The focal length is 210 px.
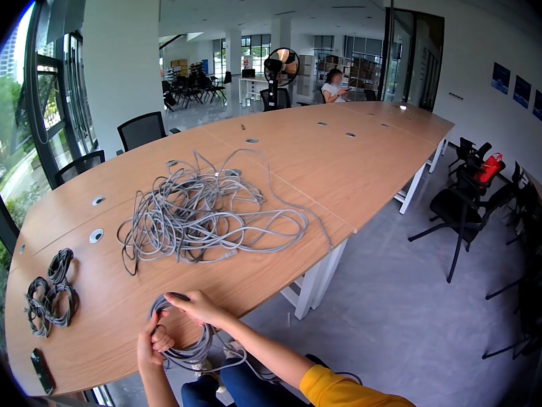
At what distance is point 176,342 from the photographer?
318 mm

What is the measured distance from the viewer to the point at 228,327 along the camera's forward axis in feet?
1.051

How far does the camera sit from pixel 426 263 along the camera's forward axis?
131.4cm

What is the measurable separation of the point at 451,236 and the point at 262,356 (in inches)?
89.90

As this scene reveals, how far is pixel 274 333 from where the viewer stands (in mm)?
922

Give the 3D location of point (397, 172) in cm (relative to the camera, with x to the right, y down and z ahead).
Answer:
(60.8, -14.9, 86.5)

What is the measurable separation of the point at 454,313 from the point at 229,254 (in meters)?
1.573

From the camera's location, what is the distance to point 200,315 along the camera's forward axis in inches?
12.65

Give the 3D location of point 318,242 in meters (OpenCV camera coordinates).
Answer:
(0.123, 0.101, 0.530)

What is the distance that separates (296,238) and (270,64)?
179.1cm

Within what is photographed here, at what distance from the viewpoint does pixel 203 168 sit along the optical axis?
0.778 m

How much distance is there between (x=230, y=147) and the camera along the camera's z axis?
102.1 centimetres

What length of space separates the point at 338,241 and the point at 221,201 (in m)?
0.365

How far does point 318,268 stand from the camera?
2.453 feet

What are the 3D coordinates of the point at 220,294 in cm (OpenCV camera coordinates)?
(-11.1, 19.5, 41.1)

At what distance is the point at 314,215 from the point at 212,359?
0.849 meters

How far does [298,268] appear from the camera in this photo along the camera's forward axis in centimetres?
47.6
